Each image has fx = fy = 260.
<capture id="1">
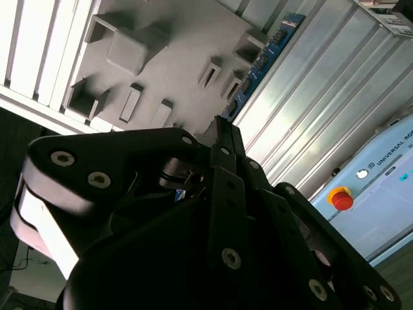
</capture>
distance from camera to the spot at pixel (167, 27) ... 31.8 cm
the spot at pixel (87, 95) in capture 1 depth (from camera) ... 36.4 cm
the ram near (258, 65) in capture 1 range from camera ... 17.5 cm
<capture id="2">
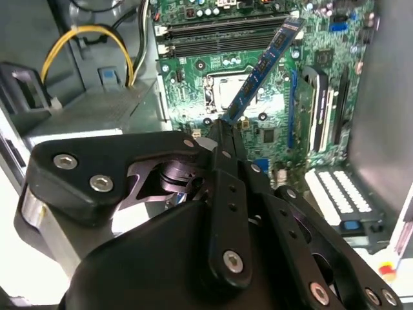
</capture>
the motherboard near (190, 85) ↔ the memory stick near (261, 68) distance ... 16.6 cm
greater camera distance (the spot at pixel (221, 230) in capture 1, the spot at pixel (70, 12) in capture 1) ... the spot at pixel (70, 12) in capture 1
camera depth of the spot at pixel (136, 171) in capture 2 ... 9.6 cm
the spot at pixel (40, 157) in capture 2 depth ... 7.1 cm
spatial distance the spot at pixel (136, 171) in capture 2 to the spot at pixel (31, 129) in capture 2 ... 17.6 cm
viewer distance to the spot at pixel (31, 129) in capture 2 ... 21.8 cm
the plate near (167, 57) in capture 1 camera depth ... 33.6 cm
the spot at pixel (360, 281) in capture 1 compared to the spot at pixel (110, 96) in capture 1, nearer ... the spot at pixel (360, 281) in capture 1
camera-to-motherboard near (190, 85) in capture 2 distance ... 32.6 cm
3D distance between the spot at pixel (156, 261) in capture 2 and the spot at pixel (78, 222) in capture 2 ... 2.6 cm
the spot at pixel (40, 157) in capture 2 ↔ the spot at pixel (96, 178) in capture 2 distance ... 1.6 cm
